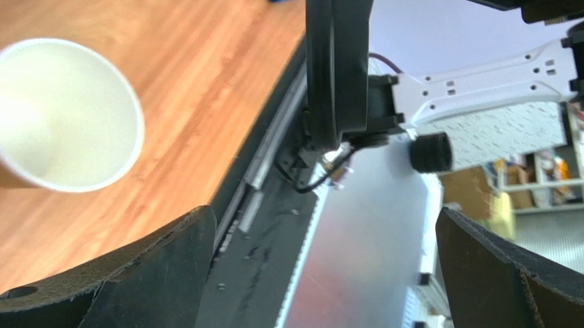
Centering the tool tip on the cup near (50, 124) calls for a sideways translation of 8.1in to the left.
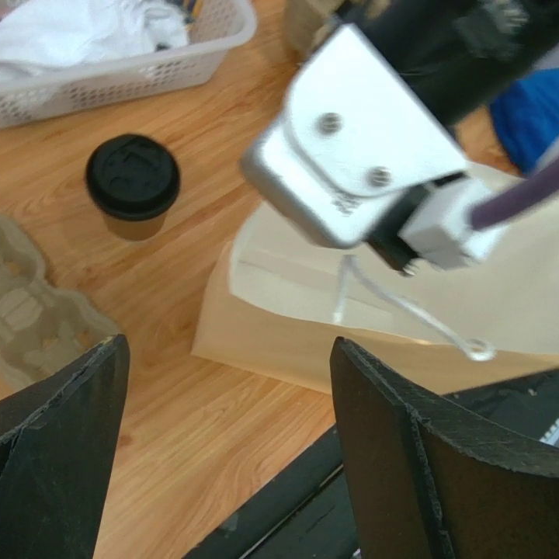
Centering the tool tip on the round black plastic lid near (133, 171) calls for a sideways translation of 3.6in to the left.
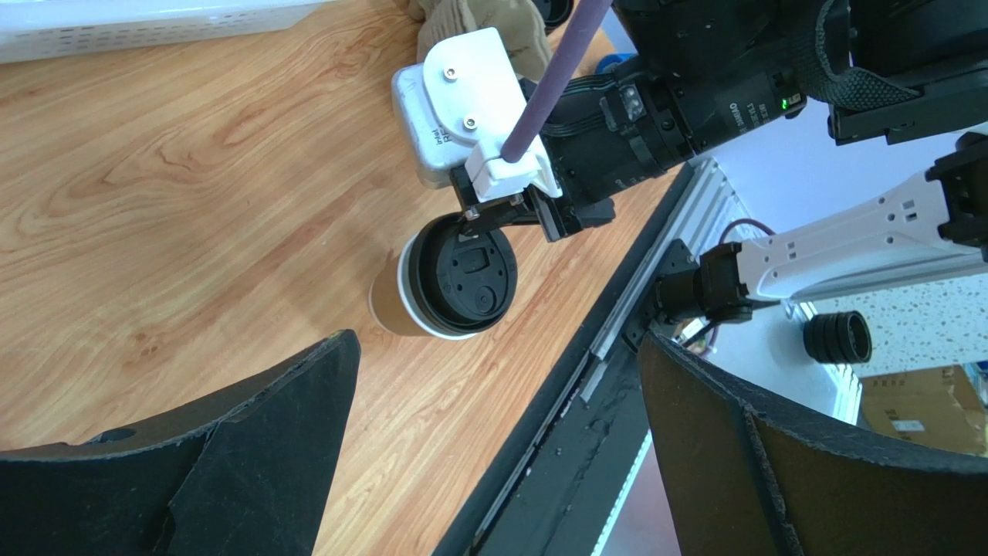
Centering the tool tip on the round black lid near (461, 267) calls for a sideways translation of 1.1in to the left.
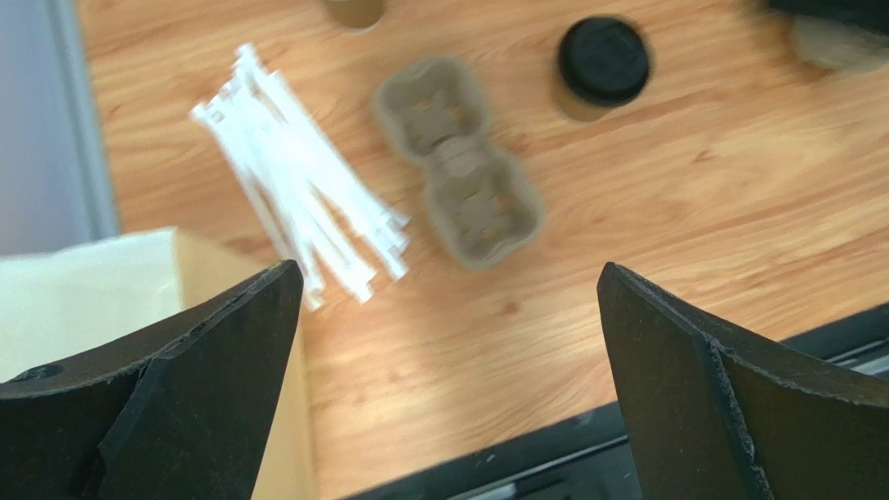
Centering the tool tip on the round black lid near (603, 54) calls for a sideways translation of 5.2in to the right.
